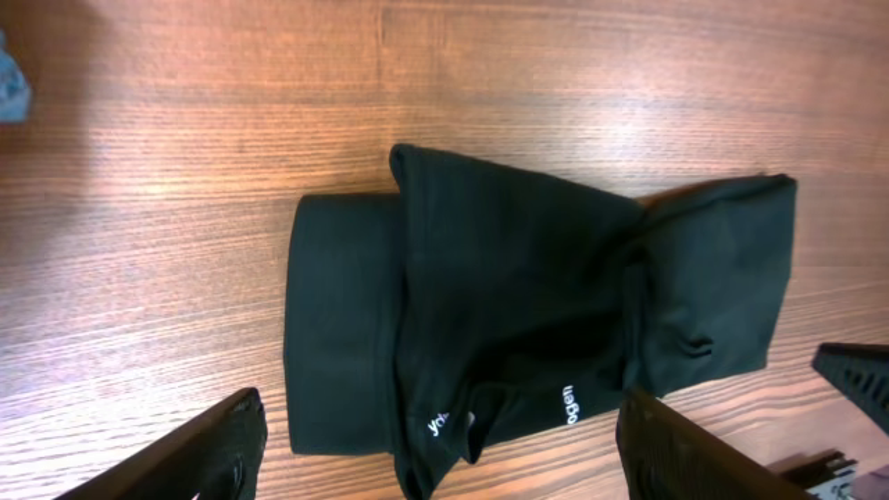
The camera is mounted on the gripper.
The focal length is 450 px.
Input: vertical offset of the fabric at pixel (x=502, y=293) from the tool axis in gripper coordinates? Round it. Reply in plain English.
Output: In the gripper's own frame, the vertical correction needed to align with the fabric at pixel (x=502, y=293) is 8 cm down.
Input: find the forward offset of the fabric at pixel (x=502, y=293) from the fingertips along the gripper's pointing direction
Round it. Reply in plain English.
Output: The along-axis distance from the fingertips to the fabric at pixel (x=502, y=293) works out to 17 cm.
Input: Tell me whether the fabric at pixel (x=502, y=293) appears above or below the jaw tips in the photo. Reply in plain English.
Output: The fabric at pixel (x=502, y=293) appears above the jaw tips in the photo.
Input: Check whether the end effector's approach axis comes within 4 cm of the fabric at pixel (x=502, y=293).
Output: No
